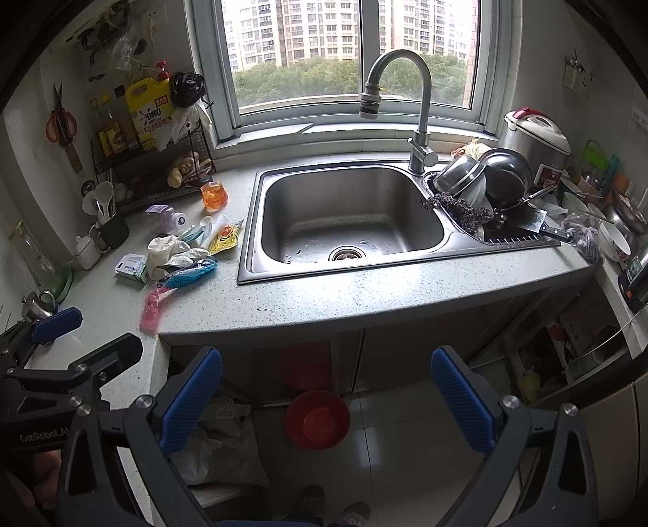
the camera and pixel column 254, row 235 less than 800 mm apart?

yes

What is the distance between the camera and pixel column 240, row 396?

around 695 mm

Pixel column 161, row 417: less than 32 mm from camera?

no

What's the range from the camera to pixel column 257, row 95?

around 640 mm

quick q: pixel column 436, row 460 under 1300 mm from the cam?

yes

